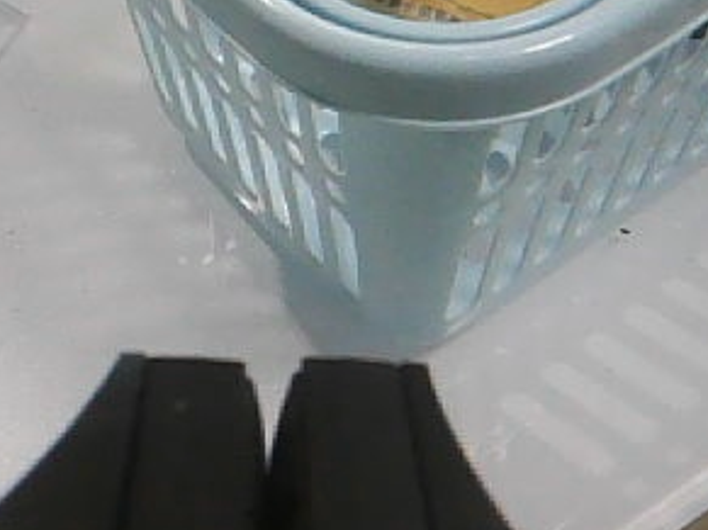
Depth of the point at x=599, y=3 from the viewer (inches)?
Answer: 10.4
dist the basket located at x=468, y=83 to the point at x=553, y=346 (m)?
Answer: 0.192
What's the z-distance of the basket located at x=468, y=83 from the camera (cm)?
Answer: 25.4
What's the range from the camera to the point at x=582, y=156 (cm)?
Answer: 36.6
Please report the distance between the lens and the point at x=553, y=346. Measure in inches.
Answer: 16.9
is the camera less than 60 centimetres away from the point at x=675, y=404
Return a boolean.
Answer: true
